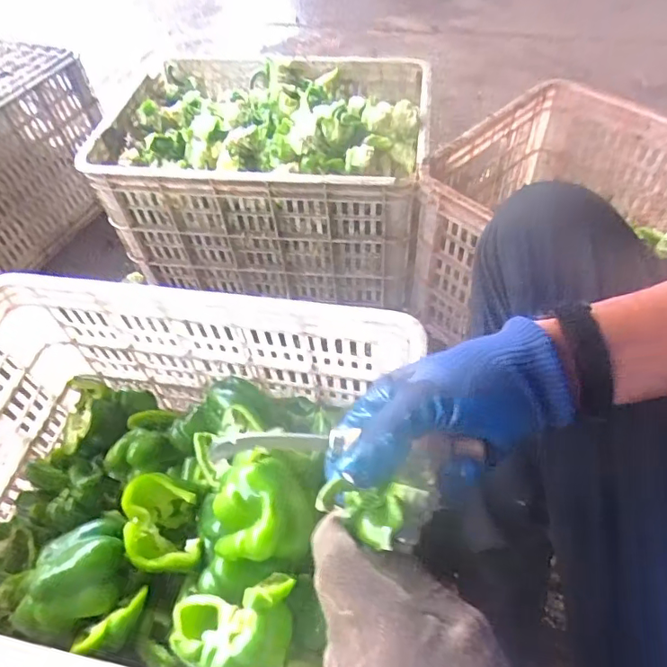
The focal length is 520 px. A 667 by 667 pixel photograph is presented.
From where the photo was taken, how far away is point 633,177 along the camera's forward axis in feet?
2.759

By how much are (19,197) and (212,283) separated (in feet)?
1.404

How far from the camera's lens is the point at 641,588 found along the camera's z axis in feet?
1.158

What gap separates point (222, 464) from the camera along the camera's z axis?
56.2cm

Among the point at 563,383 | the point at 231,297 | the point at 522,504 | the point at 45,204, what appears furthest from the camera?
the point at 45,204

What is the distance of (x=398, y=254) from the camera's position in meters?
0.763

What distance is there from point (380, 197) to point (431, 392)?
441 mm

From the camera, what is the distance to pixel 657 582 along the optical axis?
350mm

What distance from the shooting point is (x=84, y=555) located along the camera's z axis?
0.511 m

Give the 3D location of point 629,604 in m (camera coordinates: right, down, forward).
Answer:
(0.202, 0.185, 0.352)

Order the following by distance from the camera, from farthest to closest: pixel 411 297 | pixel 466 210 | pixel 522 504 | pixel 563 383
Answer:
pixel 411 297 > pixel 466 210 > pixel 522 504 > pixel 563 383

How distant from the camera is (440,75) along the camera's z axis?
1.096m

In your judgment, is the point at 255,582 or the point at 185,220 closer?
the point at 255,582

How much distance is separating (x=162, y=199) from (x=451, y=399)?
0.609m

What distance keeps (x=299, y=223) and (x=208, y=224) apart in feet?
0.469

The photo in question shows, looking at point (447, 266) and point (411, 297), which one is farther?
point (411, 297)

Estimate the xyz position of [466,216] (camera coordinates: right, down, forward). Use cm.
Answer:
(16.4, -14.5, 63.6)

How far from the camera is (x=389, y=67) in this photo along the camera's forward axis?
79.7 cm

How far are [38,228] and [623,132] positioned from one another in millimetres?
1042

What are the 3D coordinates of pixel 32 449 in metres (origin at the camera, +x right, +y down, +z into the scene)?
(-0.398, 0.154, 0.682)

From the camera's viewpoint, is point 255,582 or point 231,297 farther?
point 231,297

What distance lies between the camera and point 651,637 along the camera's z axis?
13.36 inches

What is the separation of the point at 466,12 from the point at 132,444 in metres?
1.158
